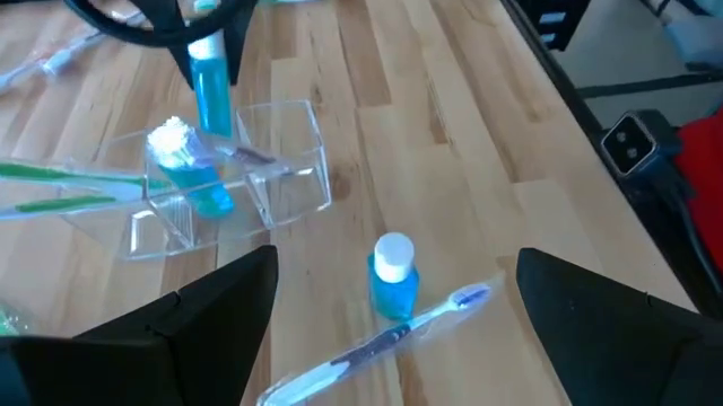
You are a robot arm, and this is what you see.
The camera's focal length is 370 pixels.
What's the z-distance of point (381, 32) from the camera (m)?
That's 0.486 m.
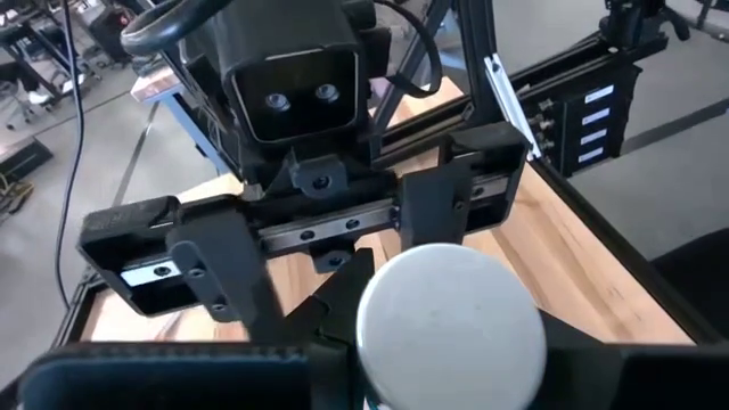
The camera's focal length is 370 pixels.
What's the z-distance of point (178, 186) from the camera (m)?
That's 2.594 m.
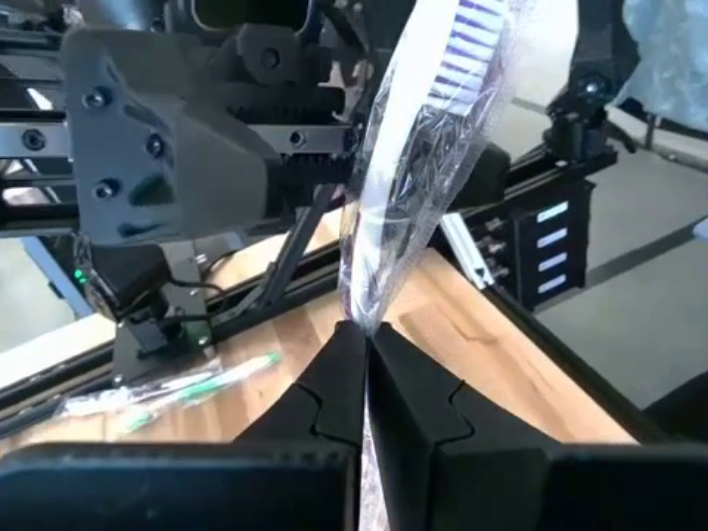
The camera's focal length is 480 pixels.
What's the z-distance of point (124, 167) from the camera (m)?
That's 0.141 m.
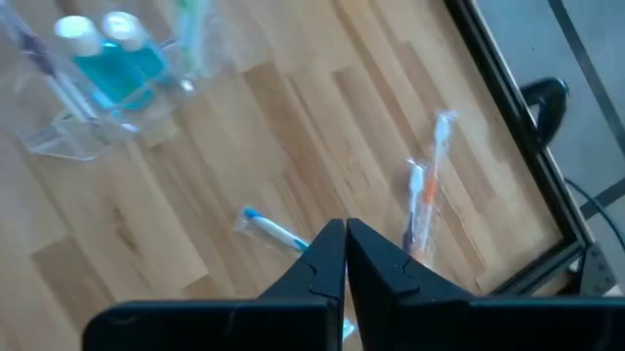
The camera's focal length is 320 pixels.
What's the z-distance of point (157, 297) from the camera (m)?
That's 0.315 m.
